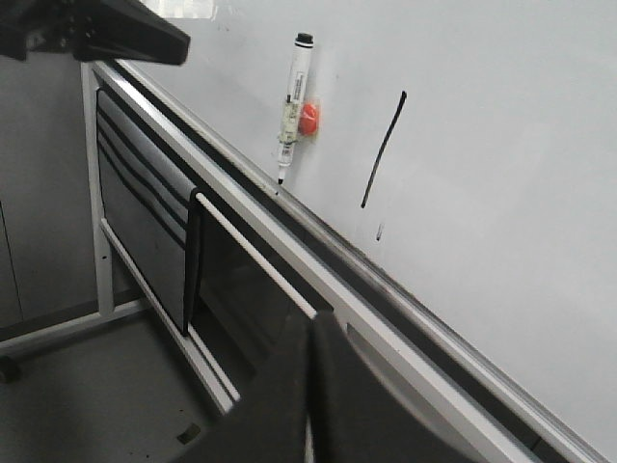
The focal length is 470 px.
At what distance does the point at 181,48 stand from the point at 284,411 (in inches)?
12.33

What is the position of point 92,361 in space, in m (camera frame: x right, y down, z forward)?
(-0.584, 0.371, 1.263)

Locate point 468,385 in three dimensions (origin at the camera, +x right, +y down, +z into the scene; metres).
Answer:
(0.115, 0.121, 0.352)

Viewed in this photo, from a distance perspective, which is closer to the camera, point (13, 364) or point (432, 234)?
point (432, 234)

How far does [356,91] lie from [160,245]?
0.533 metres

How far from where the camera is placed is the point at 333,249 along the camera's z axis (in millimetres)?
433

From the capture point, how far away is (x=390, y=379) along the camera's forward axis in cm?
42.1

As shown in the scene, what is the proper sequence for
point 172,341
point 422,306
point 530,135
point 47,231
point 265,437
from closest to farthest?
point 265,437
point 530,135
point 422,306
point 47,231
point 172,341

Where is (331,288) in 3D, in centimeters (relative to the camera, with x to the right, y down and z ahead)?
(1.8, 6.4, 44.6)

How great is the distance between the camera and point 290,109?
40.4cm

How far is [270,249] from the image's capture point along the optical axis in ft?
1.757

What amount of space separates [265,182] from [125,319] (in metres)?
1.053

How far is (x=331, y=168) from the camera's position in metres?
0.413

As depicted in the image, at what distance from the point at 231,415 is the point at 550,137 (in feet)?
0.828

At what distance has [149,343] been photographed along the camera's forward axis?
1.338m

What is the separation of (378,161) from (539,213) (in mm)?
129

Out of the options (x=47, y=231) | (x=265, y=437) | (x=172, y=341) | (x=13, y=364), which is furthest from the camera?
(x=172, y=341)

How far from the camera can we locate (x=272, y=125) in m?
0.471

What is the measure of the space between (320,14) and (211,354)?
55.5 centimetres

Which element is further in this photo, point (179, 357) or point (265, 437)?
point (179, 357)

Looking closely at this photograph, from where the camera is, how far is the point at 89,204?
1082 mm

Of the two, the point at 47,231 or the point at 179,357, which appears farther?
the point at 179,357

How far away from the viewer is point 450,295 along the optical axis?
13.42 inches
